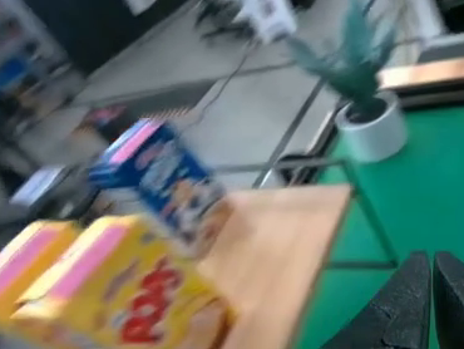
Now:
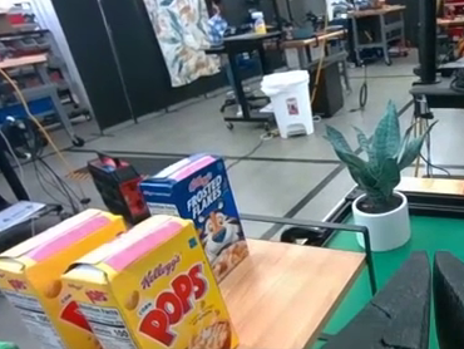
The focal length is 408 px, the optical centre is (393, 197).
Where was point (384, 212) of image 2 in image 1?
[373, 120]
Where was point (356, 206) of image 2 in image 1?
[344, 119]
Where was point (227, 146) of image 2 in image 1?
[213, 66]
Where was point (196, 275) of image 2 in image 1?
[165, 268]
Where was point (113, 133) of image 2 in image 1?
[97, 80]
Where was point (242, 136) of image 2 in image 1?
[225, 51]
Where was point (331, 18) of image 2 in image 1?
out of view
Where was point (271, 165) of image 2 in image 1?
[264, 75]
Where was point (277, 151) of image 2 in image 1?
[266, 59]
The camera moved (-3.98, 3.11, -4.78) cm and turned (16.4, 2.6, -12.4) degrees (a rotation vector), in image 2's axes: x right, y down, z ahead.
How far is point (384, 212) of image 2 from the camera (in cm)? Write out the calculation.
Match in image 1: (373, 120)
Lens distortion: small
With the camera's turn undone = (373, 120) rotated by (-16.4, -2.6, 12.4) degrees = (359, 232)
Shift in x = 359 - 384 = -25 px
Pixels from centre = 359 - 393 = -34 px
Depth = (focal length * move right - pixels from centre * move ahead) / shift = (408 * (-3.98) - (-34) * (-4.78)) / (-25) = (-1623.84 - 162.52) / (-25) = -1786.36 / (-25) = 71.5 cm
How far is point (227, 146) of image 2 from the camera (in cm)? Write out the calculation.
Match in image 1: (213, 66)
Lens distortion: small
With the camera's turn undone = (213, 66) rotated by (-16.4, -2.6, 12.4) degrees = (221, 149)
Shift in x = 221 - 227 = -6 px, too small to triangulate
Depth by eye: about 408.9 cm
